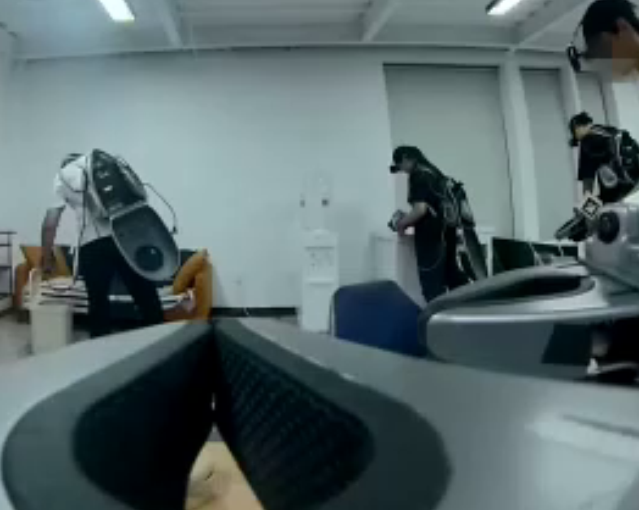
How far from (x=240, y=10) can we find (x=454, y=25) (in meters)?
2.49

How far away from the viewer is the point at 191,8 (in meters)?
2.72

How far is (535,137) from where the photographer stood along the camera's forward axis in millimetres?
4436

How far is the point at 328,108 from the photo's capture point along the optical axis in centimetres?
368.8

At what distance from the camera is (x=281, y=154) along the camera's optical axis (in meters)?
3.63

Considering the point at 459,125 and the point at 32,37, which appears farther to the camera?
the point at 459,125

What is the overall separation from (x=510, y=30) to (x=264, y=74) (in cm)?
307.5

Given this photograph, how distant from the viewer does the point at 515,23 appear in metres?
3.71

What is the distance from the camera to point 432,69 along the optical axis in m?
4.01

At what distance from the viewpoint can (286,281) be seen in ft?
12.45

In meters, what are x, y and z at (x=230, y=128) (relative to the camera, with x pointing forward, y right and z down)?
(3.483, -0.877, -1.270)

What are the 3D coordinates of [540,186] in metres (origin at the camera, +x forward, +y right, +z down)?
(4.498, 2.791, -0.702)

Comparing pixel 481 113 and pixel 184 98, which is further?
pixel 481 113

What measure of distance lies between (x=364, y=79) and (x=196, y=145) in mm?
1975

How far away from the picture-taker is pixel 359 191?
12.651 ft

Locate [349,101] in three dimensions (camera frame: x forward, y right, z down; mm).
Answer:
(3733, 380, -1600)

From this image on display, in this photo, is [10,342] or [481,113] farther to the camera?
[481,113]

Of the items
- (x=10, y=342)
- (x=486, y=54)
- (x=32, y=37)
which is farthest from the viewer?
(x=486, y=54)

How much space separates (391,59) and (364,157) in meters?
1.19

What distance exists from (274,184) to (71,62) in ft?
8.70

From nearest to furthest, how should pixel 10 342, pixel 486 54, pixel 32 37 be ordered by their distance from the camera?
pixel 10 342 < pixel 32 37 < pixel 486 54

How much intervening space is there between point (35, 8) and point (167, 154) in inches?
78.54

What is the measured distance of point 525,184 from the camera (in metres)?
4.30
